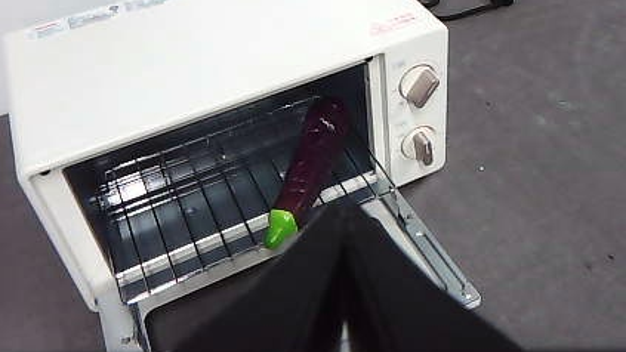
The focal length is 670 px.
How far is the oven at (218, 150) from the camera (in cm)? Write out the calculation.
Real span ~ 36.9 cm
Endpoints: (18, 177), (446, 120)
Apparent span = sqrt((446 - 18)**2 + (177 - 120)**2) = 432 px
Distance from the camera = focal length * real span / apparent span = 670 * 36.9 / 432 = 57.2 cm
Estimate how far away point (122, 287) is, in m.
0.590
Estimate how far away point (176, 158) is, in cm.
70.8
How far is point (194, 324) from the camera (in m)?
0.599
